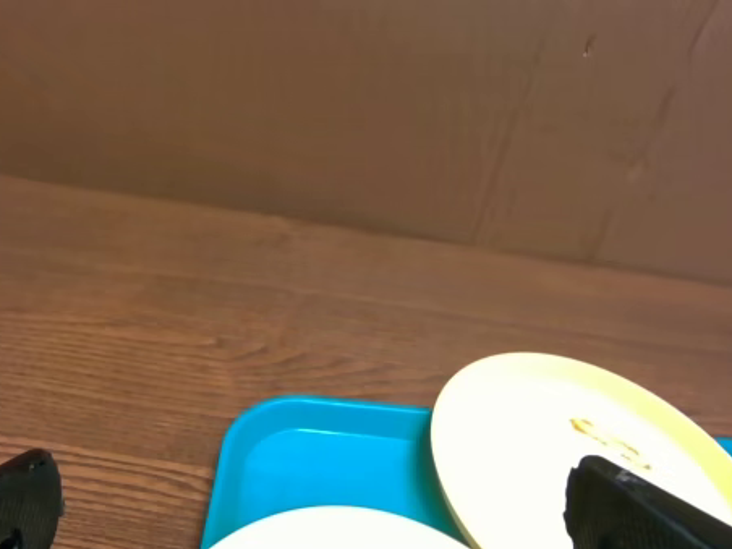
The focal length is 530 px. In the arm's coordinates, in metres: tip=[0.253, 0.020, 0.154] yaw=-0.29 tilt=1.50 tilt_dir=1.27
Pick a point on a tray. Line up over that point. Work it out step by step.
Tray: at (298, 472)
Spot straight below the gripper: below the image
Offset right in the image ≈ 0.014 m
Offset up in the image ≈ 0.143 m
Image right, in the arm's axes = (cos(yaw), sin(yaw)) = (cos(-0.29), sin(-0.29)) = (0.958, -0.286)
Image up, in the arm's axes = (-sin(yaw), cos(yaw)) = (0.286, 0.958)
Move = offset right × image right + offset up × image up = 0.014 × (0.958, -0.286) + 0.143 × (0.286, 0.958) = (0.054, 0.133) m
Goal = tip + move = (0.253, 0.020) + (0.054, 0.133) = (0.307, 0.153) m
Distance to move = √(0.054² + 0.133²) = 0.144 m
Lined up to begin with (within 0.02 m)? 0.144 ≥ 0.02, so no
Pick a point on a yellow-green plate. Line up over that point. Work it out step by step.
Yellow-green plate: at (556, 446)
Spot straight below the gripper: below the image
Offset right in the image ≈ 0.170 m
Offset up in the image ≈ 0.167 m
Image right, in the arm's axes = (cos(yaw), sin(yaw)) = (cos(-0.29), sin(-0.29)) = (0.958, -0.286)
Image up, in the arm's axes = (-sin(yaw), cos(yaw)) = (0.286, 0.958)
Move = offset right × image right + offset up × image up = 0.170 × (0.958, -0.286) + 0.167 × (0.286, 0.958) = (0.211, 0.111) m
Goal = tip + move = (0.253, 0.020) + (0.211, 0.111) = (0.464, 0.131) m
Distance to move = √(0.211² + 0.111²) = 0.238 m
Lined up to begin with (within 0.02 m)? 0.238 ≥ 0.02, so no
